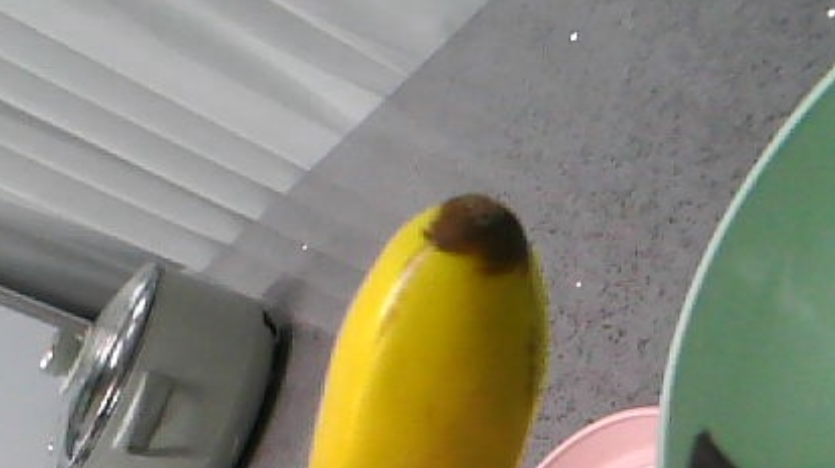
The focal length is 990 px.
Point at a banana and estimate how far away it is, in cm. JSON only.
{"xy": [436, 374], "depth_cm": 15.8}
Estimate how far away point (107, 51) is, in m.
1.068
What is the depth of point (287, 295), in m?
1.025
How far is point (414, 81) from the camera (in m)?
0.945
